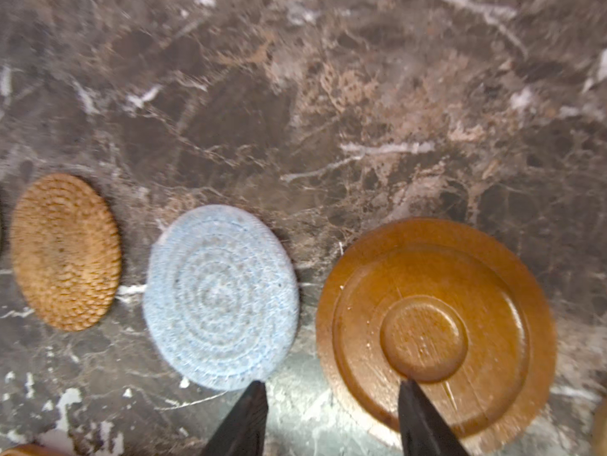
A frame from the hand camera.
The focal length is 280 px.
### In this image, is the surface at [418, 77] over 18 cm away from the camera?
No

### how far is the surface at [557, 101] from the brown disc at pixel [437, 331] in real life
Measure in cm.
11.1 cm

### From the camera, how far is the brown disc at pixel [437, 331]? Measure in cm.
13.1 cm

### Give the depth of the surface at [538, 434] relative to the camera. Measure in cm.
12.3 cm

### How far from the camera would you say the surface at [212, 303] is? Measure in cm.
17.7 cm

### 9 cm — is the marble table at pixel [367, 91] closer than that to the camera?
No

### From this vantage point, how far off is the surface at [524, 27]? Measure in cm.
11.8 cm

